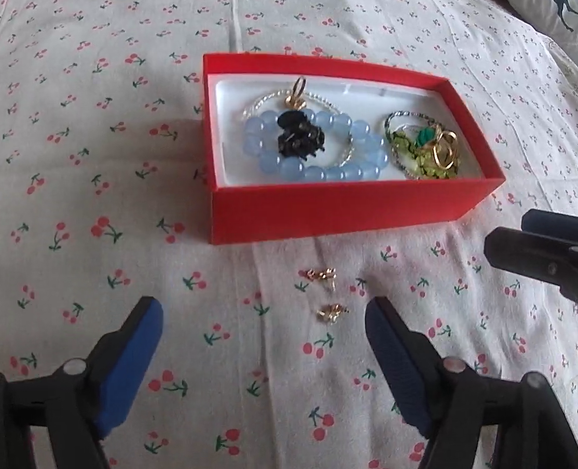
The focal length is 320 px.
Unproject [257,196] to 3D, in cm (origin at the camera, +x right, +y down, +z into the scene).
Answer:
(-1.3, -1.6, 13.0)

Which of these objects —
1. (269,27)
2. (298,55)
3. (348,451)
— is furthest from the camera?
(269,27)

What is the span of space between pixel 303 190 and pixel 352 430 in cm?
12.3

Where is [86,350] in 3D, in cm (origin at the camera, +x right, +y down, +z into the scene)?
(-9.7, 5.9, 12.6)

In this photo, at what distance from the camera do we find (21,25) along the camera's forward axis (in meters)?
0.201

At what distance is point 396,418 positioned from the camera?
147 mm

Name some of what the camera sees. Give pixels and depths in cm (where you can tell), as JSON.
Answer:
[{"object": "red box", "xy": [328, 210], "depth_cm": 15.5}, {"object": "black clip", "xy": [300, 137], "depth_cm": 15.2}, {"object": "green bead bracelet", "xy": [411, 152]}, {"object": "blue bead bracelet", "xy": [358, 173]}]

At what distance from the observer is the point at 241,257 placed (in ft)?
0.551

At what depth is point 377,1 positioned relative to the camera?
1.019 ft

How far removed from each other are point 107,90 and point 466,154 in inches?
10.34

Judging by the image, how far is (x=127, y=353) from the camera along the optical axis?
0.259 feet

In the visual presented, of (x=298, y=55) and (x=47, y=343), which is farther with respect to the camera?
(x=298, y=55)

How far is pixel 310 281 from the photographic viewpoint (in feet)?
0.569

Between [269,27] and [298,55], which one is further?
[269,27]

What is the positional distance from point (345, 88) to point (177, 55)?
0.453ft

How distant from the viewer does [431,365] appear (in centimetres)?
7.7

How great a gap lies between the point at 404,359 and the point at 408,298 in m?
0.102

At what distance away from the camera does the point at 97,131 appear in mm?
175
